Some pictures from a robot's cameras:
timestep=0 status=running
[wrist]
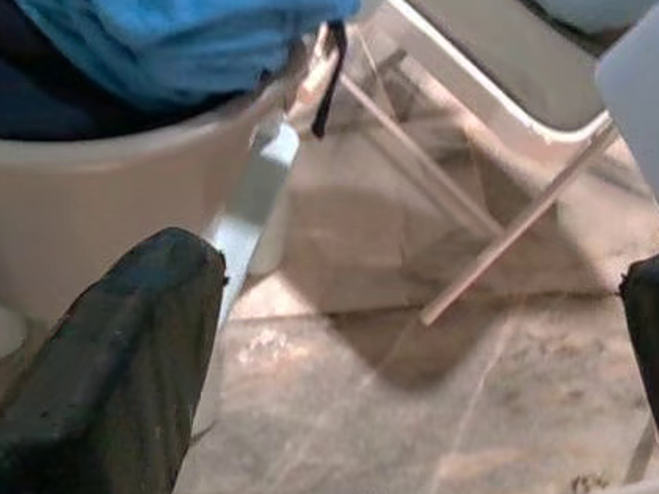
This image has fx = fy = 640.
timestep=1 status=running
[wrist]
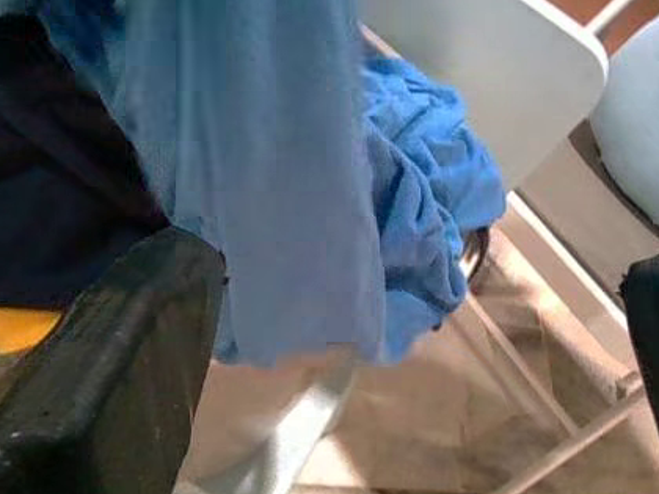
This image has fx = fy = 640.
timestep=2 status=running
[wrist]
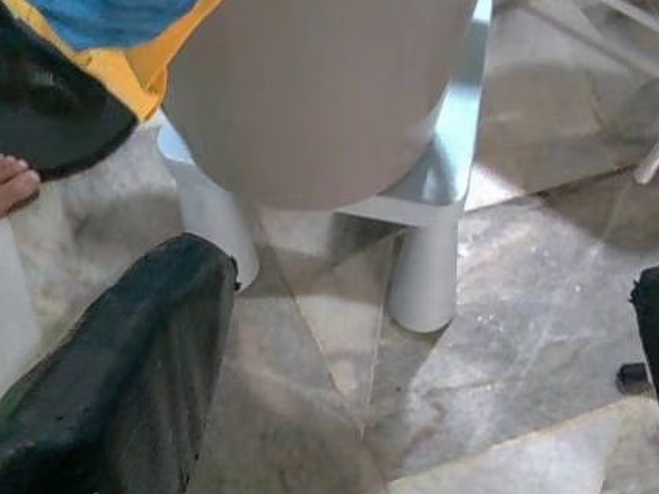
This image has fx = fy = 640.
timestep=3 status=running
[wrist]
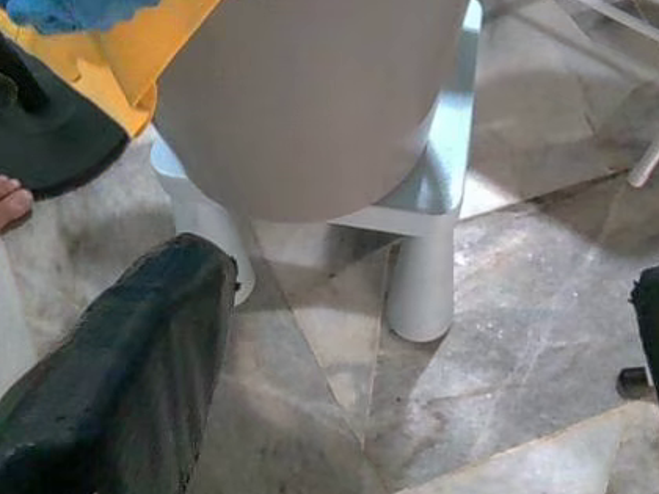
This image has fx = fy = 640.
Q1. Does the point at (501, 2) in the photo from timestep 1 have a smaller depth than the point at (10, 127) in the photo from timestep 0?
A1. no

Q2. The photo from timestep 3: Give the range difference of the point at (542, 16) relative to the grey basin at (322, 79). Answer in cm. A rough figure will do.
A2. approx. 68 cm

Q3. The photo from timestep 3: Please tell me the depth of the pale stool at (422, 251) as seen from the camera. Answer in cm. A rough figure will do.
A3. approx. 65 cm

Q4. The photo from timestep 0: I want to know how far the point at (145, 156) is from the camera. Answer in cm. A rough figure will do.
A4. approx. 35 cm

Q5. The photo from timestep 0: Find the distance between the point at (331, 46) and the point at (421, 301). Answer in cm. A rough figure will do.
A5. approx. 66 cm

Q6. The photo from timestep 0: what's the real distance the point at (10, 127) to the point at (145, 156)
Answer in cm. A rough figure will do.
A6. approx. 6 cm

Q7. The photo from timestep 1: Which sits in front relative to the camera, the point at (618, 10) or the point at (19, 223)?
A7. the point at (19, 223)

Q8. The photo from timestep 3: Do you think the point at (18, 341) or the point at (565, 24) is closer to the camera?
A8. the point at (18, 341)

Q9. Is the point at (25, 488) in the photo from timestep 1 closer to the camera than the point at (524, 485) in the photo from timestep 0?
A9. yes

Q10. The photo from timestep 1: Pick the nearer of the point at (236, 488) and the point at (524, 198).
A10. the point at (236, 488)

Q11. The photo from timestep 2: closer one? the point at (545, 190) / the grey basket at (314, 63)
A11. the grey basket at (314, 63)

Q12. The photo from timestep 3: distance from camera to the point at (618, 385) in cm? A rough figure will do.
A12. approx. 77 cm

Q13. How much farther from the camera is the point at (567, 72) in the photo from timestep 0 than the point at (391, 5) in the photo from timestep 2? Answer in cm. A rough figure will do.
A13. 43 cm

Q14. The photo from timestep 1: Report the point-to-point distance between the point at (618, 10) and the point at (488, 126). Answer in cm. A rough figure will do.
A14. approx. 46 cm

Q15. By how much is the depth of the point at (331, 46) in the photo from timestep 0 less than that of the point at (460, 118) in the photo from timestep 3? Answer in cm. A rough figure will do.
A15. 18 cm

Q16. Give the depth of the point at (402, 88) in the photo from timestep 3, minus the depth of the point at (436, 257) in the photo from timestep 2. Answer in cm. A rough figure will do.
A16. -26 cm

